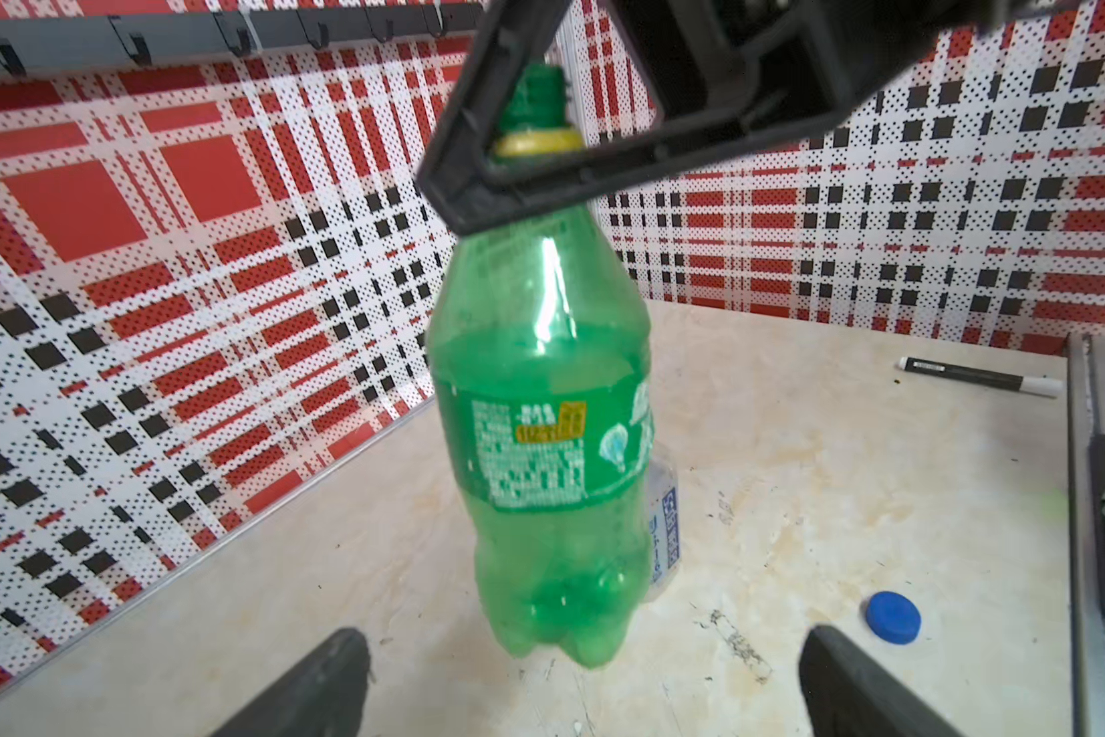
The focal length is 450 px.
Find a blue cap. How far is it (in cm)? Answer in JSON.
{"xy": [894, 616], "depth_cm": 32.6}
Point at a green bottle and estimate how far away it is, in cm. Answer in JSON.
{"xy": [543, 432], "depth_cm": 10.7}
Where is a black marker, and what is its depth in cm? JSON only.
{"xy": [973, 376], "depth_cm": 52.1}
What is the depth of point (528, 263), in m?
0.10
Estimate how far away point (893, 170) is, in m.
0.59
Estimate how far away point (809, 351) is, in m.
0.63
